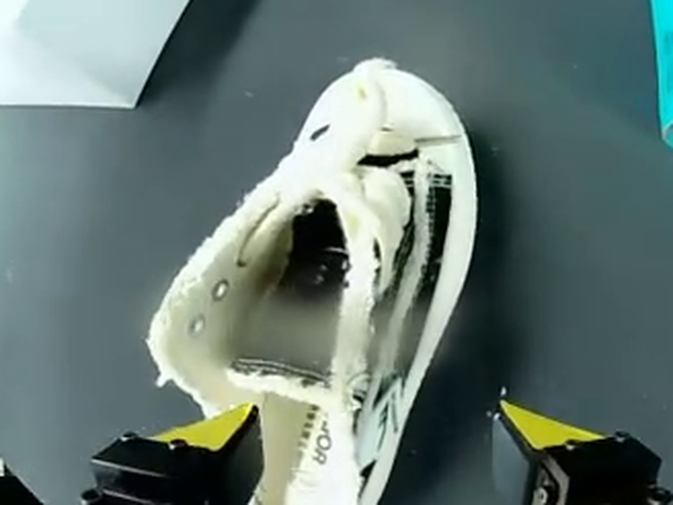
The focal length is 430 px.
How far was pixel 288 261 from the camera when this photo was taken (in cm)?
18.8

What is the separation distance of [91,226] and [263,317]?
22.3cm

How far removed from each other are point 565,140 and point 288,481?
0.793 ft

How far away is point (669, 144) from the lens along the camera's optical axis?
19.4cm

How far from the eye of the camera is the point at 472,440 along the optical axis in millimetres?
205

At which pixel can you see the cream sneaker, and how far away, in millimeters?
(314,286), 180 millimeters

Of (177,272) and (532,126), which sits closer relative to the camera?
(532,126)

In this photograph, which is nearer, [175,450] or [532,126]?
[175,450]

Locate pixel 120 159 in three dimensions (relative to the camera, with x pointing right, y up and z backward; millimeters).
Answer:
(-180, 76, -321)

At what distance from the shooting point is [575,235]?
20.8 cm

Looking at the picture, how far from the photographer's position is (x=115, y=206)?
312 mm

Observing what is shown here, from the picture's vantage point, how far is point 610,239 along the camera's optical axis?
20.1 cm

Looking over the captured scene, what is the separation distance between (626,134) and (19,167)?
21.69 inches

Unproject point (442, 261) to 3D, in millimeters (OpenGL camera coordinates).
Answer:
(47, -4, -192)

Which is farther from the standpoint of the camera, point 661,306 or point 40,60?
point 40,60

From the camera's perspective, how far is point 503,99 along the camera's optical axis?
0.765 ft

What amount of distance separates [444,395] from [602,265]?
0.110 m

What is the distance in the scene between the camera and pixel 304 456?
20.3 centimetres
